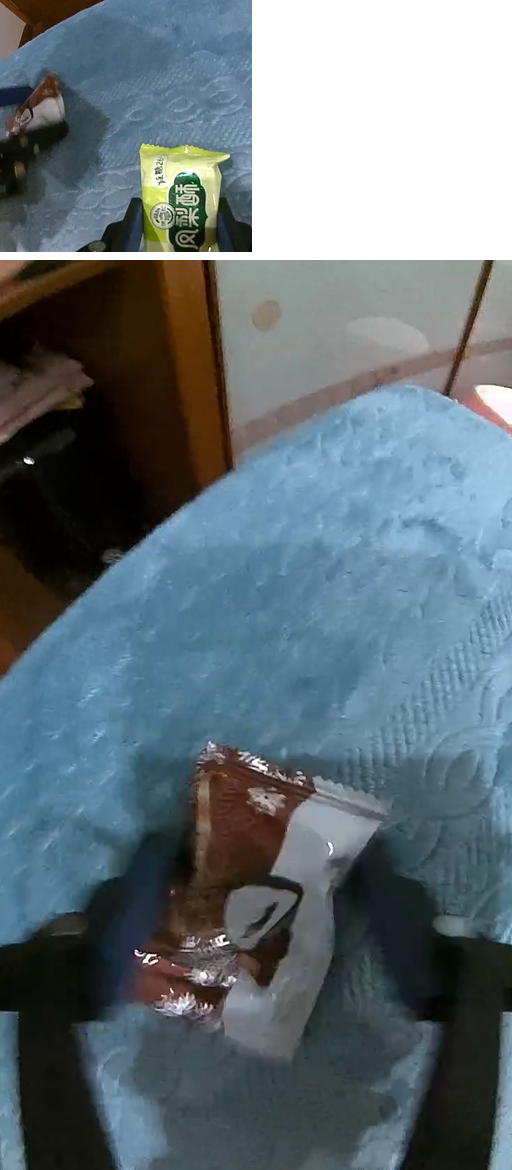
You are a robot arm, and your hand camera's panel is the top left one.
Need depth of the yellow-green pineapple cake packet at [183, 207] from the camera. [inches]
4.0 in
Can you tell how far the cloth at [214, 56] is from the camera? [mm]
143 mm
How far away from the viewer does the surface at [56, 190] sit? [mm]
171 mm
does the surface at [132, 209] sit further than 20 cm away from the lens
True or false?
false
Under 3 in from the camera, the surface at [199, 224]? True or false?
false
